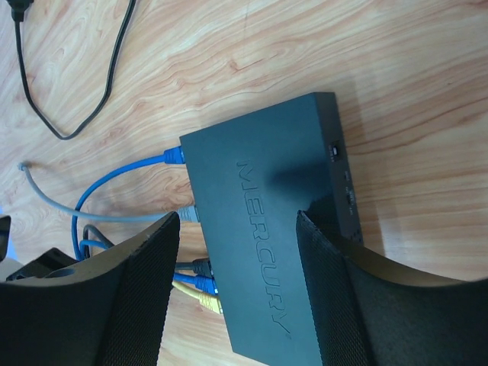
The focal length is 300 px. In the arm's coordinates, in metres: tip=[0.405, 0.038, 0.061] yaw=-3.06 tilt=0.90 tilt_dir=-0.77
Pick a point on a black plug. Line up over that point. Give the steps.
Black plug: pixel (17, 15)
Spot straight below the gripper: (263, 211)
Offset right in the image ≈ -0.369 m
Offset up in the image ≈ 0.171 m
Image right, in the arm's axes = (cos(yaw), sin(yaw)) = (cos(-3.06), sin(-3.06)) = (-0.997, -0.082)
Image up, in the arm's axes = (-sin(yaw), cos(yaw)) = (0.082, -0.997)
Move = offset right × image right + offset up × image up = -0.369 × (-0.997, -0.082) + 0.171 × (0.082, -0.997) = (0.382, -0.140) m
New position = tip + move = (0.405, 0.038) + (0.382, -0.140) = (0.787, -0.102) m
Length of the move = √(0.382² + (-0.140)²) = 0.407 m
Lined up before moving (within 0.02 m)? 0.407 ≥ 0.02, so no
